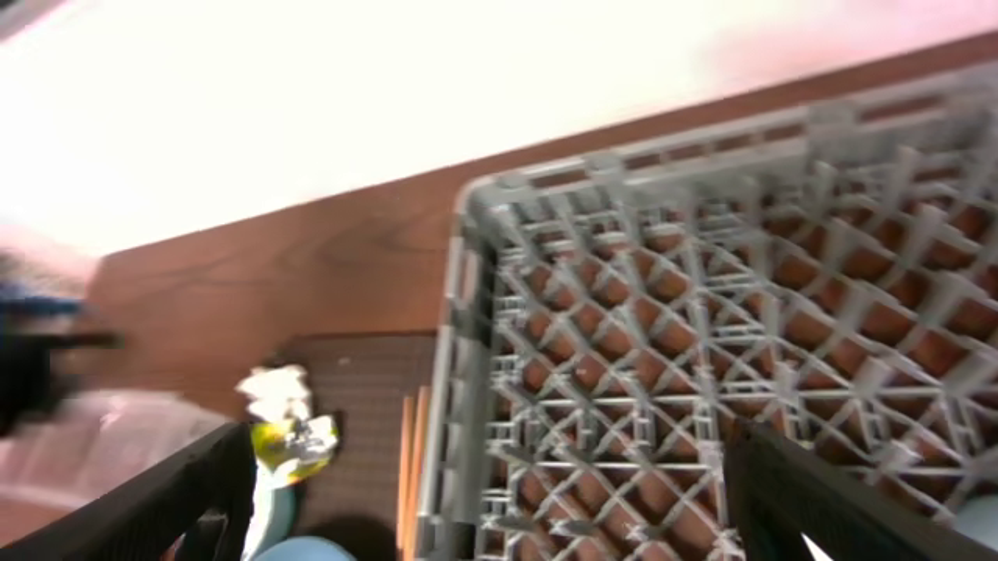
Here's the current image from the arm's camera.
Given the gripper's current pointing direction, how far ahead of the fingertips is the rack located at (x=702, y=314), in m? Approx. 0.325 m.
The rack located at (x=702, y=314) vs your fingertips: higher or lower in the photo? In the photo, the rack located at (x=702, y=314) appears higher than the fingertips.
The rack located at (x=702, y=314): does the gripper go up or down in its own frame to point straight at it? It's down.
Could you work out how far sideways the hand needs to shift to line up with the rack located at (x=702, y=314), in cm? 18.3 cm right or so.
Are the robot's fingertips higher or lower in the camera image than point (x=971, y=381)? The robot's fingertips are lower in the camera image.
